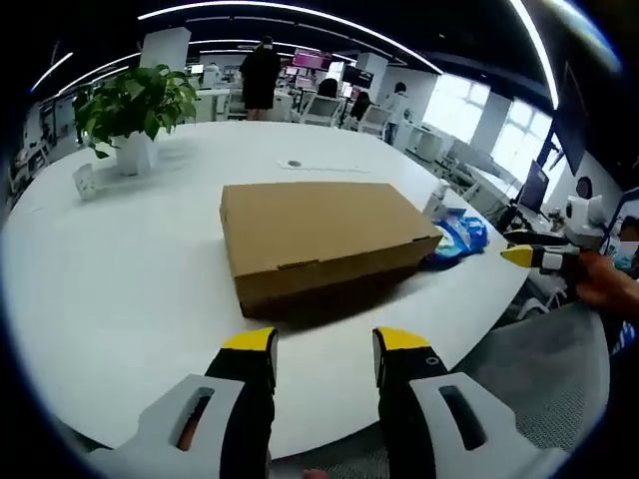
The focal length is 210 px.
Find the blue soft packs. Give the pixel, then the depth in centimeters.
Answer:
[457, 237], 43.5 centimeters

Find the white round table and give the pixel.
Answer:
(120,278)

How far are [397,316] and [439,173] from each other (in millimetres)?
4219

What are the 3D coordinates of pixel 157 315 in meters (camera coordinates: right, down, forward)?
(-0.210, 0.097, 0.184)

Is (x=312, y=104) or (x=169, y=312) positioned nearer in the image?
(x=169, y=312)

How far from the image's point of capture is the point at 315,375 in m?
0.194

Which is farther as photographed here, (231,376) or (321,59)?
(321,59)

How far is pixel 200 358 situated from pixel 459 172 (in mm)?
3989

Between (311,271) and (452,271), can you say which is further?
(452,271)

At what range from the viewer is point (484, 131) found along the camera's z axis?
10.767 feet

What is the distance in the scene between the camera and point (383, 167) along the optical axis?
0.757 meters

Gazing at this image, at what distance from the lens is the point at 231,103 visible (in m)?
2.331

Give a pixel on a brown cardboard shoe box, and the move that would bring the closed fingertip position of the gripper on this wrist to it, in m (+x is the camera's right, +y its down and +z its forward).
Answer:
(325, 242), offset (0.001, -0.045, 0.097)

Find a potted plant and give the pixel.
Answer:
(136, 112)

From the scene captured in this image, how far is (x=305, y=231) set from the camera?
0.749 ft

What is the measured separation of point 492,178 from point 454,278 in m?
2.643

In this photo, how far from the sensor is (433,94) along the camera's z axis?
162.33 inches

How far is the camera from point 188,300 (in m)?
0.215

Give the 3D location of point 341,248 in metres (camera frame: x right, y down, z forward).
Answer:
(0.015, 0.012, 0.220)

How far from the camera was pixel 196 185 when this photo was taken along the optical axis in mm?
401

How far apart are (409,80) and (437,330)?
6.838 meters
